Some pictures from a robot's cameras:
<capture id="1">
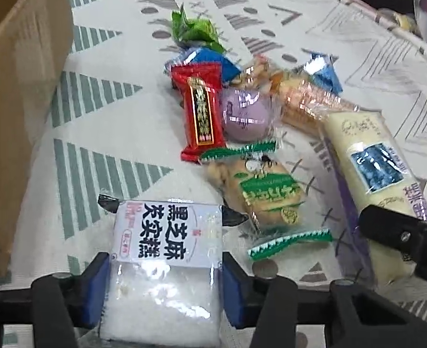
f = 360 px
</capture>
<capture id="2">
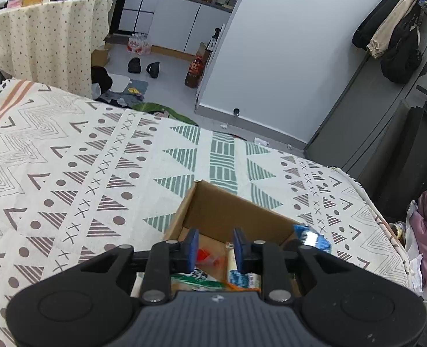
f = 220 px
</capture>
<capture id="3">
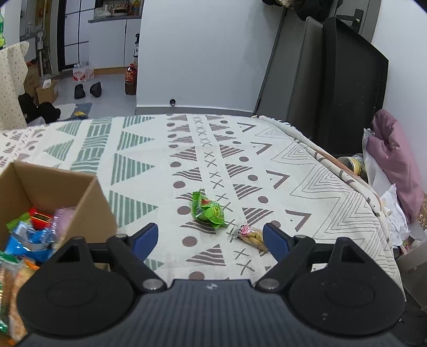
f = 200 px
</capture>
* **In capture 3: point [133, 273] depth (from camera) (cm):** 6
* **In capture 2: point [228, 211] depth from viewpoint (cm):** 27
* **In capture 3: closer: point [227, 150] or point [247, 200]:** point [247, 200]
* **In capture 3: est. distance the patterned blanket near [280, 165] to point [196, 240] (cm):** 21
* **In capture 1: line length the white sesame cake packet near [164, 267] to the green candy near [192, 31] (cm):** 23
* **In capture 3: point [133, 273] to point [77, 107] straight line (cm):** 175
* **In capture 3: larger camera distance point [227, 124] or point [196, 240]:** point [227, 124]
